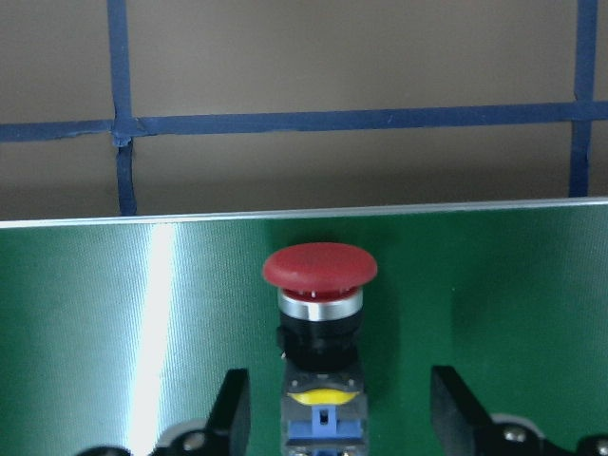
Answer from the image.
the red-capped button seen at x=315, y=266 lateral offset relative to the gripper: left: 8 mm
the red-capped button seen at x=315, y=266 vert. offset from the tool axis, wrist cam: up: 44 mm
